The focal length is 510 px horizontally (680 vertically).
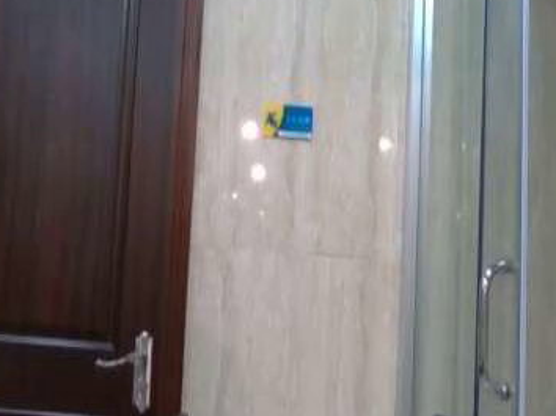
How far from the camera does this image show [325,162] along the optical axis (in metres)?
1.244

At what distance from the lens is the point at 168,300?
3.843 ft

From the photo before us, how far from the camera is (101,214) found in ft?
4.301

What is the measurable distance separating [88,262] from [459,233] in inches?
35.89

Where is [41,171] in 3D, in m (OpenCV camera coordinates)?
(-0.604, -0.068, 1.323)

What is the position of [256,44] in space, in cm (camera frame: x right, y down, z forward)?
(-5.1, -29.8, 127.9)

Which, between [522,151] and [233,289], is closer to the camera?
[522,151]

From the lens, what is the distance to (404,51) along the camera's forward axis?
4.211ft

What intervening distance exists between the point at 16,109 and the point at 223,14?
56.8cm

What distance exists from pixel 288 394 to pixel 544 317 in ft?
2.077

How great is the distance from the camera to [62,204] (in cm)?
131.3

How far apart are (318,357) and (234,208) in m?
0.330

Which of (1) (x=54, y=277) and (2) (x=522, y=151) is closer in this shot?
(2) (x=522, y=151)

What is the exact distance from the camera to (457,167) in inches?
47.98

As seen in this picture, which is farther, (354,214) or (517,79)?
(354,214)

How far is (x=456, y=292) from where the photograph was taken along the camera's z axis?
45.80 inches

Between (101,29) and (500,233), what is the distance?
1059mm

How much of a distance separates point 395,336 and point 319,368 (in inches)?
7.34

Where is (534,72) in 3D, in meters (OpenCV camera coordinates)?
(0.632, -0.248, 1.266)

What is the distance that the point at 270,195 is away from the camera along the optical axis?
4.037ft

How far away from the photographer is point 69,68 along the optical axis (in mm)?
1356
